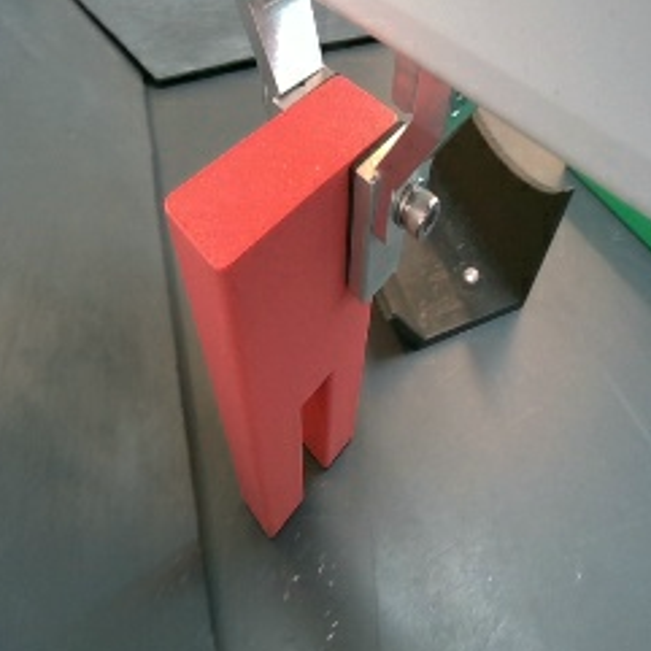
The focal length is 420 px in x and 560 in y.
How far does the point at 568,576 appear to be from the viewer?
20.8 centimetres

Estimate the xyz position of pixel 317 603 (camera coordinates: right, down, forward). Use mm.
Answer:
(-4, 100, 202)

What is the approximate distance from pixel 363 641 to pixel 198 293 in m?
0.15

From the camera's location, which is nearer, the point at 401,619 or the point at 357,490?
the point at 401,619

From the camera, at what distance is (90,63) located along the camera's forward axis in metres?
0.35

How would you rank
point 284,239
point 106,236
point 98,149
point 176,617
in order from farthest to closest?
point 98,149 > point 106,236 > point 176,617 > point 284,239

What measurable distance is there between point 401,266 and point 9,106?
0.861 ft

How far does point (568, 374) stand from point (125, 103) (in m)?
0.38

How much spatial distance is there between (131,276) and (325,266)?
174 mm

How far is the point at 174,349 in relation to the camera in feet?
0.84

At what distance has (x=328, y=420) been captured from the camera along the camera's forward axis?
0.21 m

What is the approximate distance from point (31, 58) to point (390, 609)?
36.0 cm

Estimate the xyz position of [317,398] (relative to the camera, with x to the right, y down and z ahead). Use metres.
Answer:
(-0.004, 0.026, 0.202)

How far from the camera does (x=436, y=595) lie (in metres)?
0.20

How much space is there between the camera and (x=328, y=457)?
0.23 metres

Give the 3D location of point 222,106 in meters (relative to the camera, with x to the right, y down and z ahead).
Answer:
(-0.097, -0.155, 0.395)

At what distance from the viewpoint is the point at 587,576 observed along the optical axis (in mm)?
208

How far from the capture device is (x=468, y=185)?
0.30m

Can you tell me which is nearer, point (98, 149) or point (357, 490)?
point (357, 490)

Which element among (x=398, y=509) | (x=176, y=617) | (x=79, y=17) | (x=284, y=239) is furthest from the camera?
(x=79, y=17)

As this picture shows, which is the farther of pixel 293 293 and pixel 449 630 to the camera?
pixel 449 630

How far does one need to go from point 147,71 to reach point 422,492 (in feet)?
1.27

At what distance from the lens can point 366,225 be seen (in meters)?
0.13
